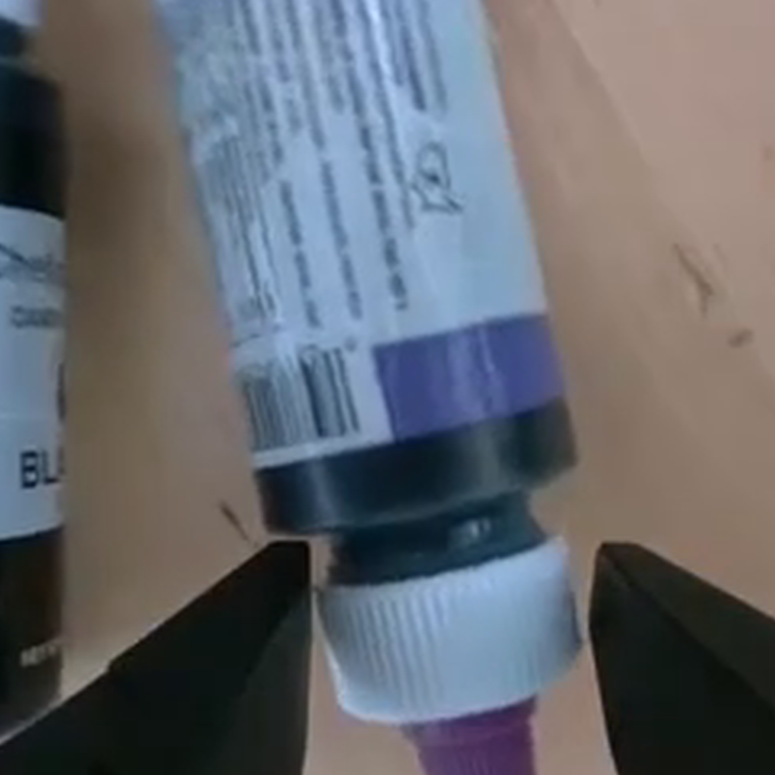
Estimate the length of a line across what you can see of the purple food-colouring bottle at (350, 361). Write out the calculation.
Real span: about 3.2 cm
Edges: (238, 385), (549, 319)
Span in pixels = sqrt((549 - 238)^2 + (385 - 319)^2) = 318 px
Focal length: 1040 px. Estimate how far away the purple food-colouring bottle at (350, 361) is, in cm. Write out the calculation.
Distance = focal length * real span / span in pixels = 1040 * 3.2 / 318 = 10.5 cm
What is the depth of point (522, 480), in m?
0.100
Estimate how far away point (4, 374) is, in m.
0.105
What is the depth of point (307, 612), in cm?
9.4
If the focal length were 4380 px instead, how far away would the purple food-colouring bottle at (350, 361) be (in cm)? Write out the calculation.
Distance = focal length * real span / span in pixels = 4380 * 3.2 / 318 = 44.1 cm
